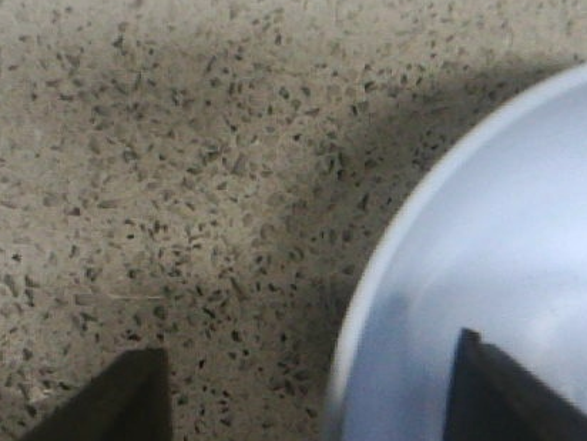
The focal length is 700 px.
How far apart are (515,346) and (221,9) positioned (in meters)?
0.102

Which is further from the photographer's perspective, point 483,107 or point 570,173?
point 483,107

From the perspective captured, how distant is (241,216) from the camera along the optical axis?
15.7 centimetres

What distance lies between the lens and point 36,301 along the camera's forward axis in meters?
0.151

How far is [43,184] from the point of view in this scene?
154 millimetres

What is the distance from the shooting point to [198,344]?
15.4cm

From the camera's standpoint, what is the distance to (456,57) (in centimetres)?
16.6

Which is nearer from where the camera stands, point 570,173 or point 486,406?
point 486,406

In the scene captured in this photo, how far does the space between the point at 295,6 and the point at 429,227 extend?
0.222 feet

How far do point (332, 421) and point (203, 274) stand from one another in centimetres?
6.1

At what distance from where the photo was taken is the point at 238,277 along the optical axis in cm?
15.6

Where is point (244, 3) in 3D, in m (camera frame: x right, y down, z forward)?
(-0.011, -0.050, 0.162)

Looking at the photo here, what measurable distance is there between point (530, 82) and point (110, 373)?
4.71 inches

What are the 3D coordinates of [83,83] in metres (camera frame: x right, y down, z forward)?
(-0.046, -0.030, 0.156)

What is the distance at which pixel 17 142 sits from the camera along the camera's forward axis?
154 millimetres

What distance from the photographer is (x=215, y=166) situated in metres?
0.158

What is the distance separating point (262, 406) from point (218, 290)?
0.089 ft

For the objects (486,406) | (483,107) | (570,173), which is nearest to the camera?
(486,406)

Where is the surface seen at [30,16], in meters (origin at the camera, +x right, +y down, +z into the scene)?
(-0.058, -0.045, 0.157)

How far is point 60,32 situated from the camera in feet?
0.515

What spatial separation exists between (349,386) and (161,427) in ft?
0.099

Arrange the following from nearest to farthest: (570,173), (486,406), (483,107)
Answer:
(486,406), (570,173), (483,107)
